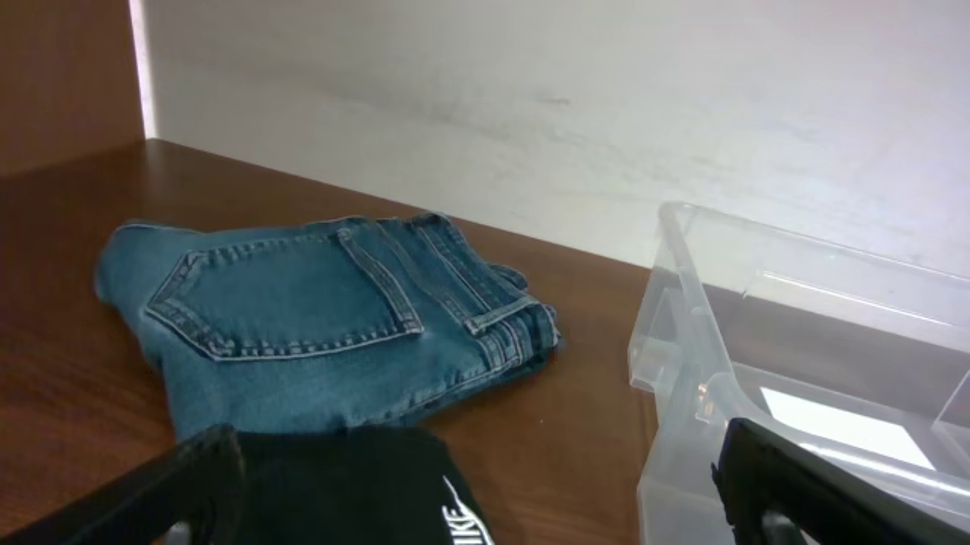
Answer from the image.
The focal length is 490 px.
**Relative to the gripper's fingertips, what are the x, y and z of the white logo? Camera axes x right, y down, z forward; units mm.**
(-12, 85, 145)

